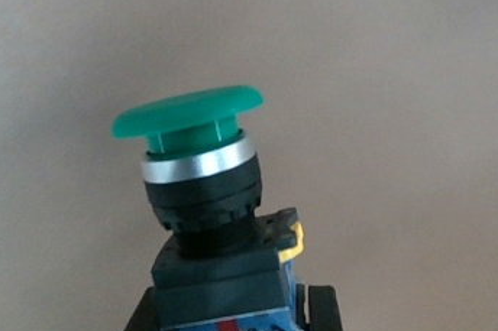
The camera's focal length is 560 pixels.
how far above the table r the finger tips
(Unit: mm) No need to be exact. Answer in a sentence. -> The drop is 165 millimeters.
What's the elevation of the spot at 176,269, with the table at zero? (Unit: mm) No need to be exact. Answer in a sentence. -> It's 186 millimeters up.
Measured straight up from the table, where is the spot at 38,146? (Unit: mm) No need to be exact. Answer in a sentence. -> Its height is 0 millimeters.
